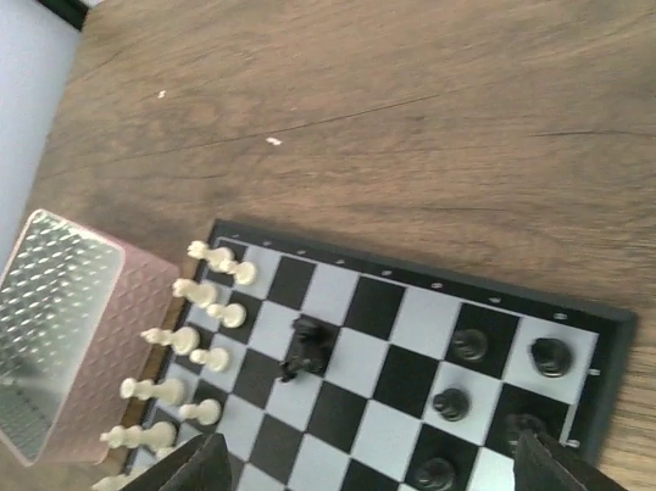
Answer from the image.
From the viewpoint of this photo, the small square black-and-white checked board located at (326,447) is 25.9 centimeters away.
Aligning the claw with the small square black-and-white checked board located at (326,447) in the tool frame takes 2.4 centimeters left and 11.5 centimeters down.
